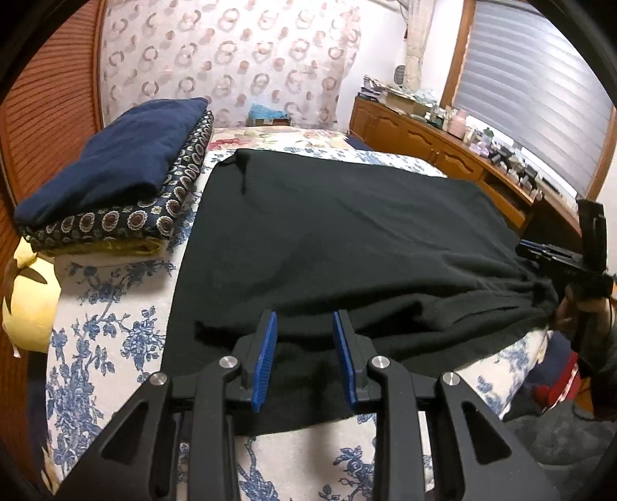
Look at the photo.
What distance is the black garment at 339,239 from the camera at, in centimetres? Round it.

It's about 22 cm away.

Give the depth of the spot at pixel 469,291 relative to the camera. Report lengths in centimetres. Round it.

Estimated at 20 cm.

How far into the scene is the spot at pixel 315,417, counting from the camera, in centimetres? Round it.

It's about 11 cm away.

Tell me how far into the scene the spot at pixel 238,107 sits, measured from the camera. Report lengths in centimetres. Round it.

It's 167 cm away.

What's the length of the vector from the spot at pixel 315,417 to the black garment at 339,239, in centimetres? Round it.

15 cm or so.

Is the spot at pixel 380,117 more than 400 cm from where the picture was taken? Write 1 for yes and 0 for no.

0

